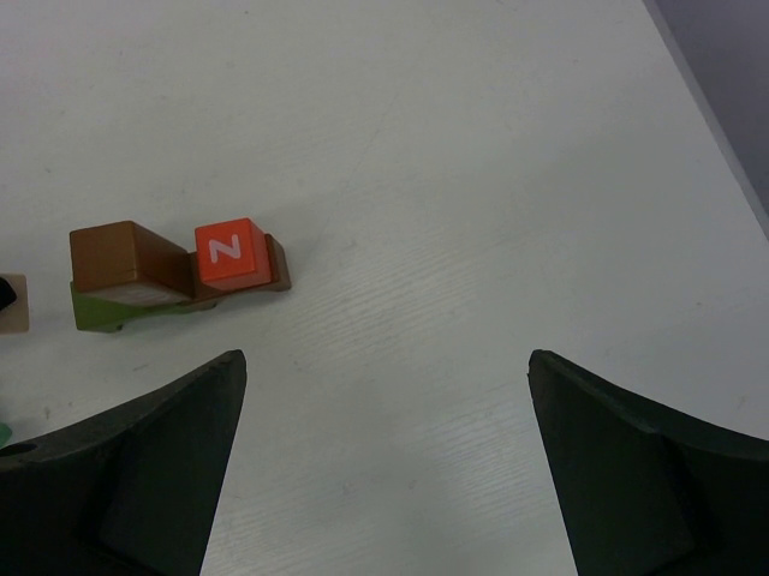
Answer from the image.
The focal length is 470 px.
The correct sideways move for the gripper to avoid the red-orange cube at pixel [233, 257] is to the right.
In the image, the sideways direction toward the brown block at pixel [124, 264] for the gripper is left.
